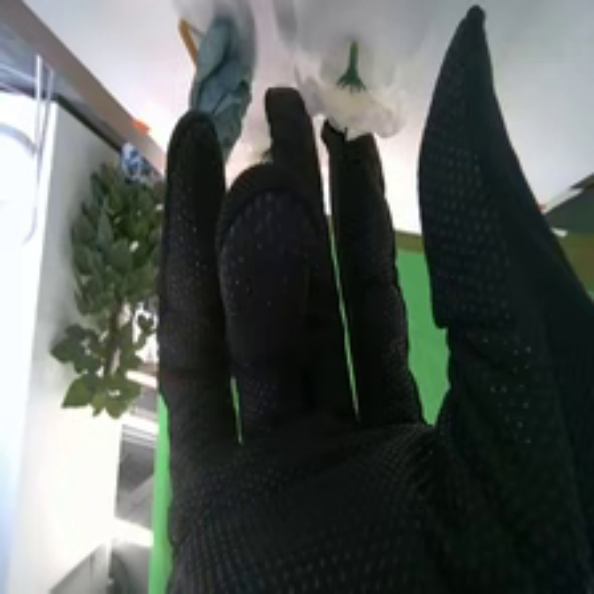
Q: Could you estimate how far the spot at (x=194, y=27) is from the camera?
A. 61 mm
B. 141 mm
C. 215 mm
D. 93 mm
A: B
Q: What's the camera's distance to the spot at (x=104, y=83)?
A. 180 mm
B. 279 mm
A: A
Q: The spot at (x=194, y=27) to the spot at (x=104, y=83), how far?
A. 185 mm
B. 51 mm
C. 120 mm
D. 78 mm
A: D
